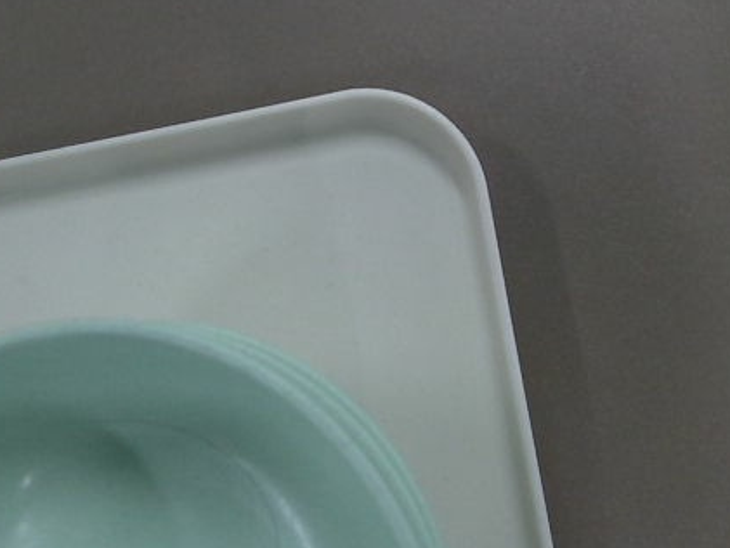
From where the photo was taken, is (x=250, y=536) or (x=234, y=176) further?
(x=234, y=176)

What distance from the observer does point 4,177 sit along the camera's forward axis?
241mm

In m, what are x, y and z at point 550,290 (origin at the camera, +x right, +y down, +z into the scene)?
(0.052, 0.005, 0.226)

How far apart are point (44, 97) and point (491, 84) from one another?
13.9cm

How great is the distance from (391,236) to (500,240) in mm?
31

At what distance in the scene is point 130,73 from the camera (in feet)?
0.81

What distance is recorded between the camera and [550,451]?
0.734ft

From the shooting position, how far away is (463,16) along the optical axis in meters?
0.23

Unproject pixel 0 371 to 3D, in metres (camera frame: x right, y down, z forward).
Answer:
(-0.092, 0.025, 0.204)

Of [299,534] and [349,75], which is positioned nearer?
[299,534]

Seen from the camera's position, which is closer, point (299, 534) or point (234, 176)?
point (299, 534)

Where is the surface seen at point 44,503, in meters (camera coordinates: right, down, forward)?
(-0.085, 0.061, 0.217)

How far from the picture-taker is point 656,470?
220mm

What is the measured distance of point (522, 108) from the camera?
0.23 m

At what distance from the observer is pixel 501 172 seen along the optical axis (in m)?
0.23

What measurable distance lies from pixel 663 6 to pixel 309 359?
0.14 m

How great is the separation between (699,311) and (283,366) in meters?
0.12

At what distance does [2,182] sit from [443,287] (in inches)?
5.38

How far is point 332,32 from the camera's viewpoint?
0.781 feet

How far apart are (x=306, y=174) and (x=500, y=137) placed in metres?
0.06

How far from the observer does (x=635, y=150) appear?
0.22 meters
